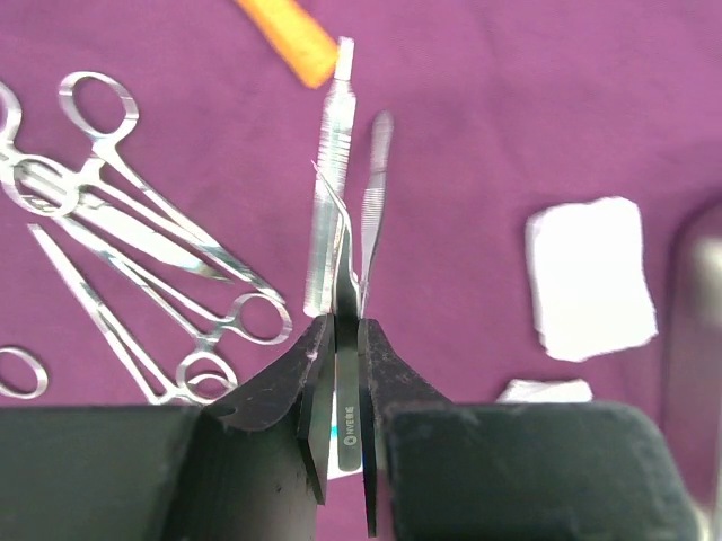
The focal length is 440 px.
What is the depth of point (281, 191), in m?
0.197
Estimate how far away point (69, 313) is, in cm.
20.5
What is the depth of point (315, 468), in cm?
8.0
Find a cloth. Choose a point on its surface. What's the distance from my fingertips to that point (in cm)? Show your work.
Where the fingertips would meet: pixel (346, 325), depth ≈ 14.9 cm
Cloth: pixel (592, 303), depth ≈ 20.4 cm
Forward = object depth − fingertip depth = 20.4 − 14.9 = 5.5 cm
Right of the fingertips ≈ 11.2 cm
Down from the fingertips ≈ -0.4 cm
Distance = √(forward² + right² + down²) = √(5.5² + 11.2² + (-0.4)²) = 12.5 cm
